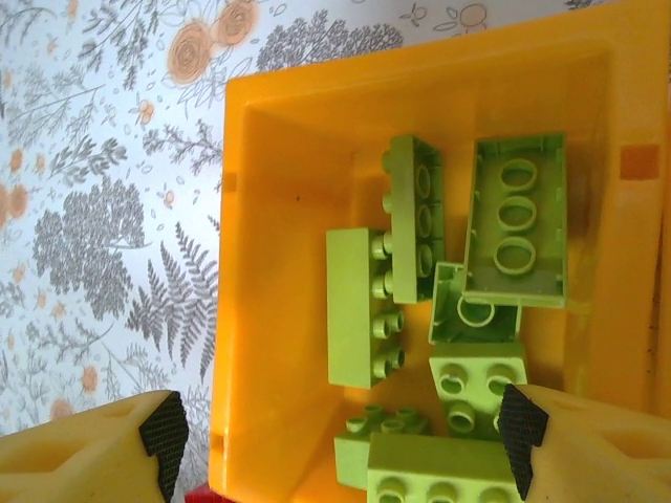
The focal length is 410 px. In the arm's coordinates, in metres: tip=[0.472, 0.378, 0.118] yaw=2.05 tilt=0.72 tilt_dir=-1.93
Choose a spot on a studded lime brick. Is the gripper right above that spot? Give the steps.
Studded lime brick: pixel (440, 473)
Spot straight below the gripper: (430, 359)
Error right in the picture ≈ 0.007 m
Error up in the picture ≈ -0.033 m
Picture right, in the arm's axes = (cos(yaw), sin(yaw)) = (cos(2.05), sin(2.05)) = (-0.461, 0.887)
Picture up, in the arm's axes = (-sin(yaw), cos(yaw)) = (-0.887, -0.461)
Move = error right · picture right + error up · picture up = 0.007 · (-0.461, 0.887) + (-0.033) · (-0.887, -0.461) = (0.026, 0.021) m
New position = tip + move = (0.472, 0.378) + (0.026, 0.021) = (0.498, 0.399) m
Length of the move = √(0.026² + 0.021²) = 0.033 m
Lined up (within 0.02 m)? 0.033 ≥ 0.02, so no
